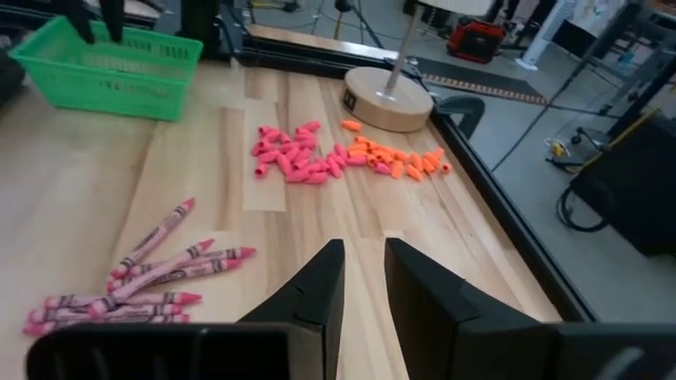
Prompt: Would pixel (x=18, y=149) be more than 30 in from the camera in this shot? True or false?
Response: false

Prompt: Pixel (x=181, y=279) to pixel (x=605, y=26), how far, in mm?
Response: 4808 mm

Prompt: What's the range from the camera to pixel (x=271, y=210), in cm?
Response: 32.9 cm

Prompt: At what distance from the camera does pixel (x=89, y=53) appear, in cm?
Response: 40.7 cm

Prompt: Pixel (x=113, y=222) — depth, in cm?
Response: 27.6 cm

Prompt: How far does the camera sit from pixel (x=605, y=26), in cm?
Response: 358.3 cm

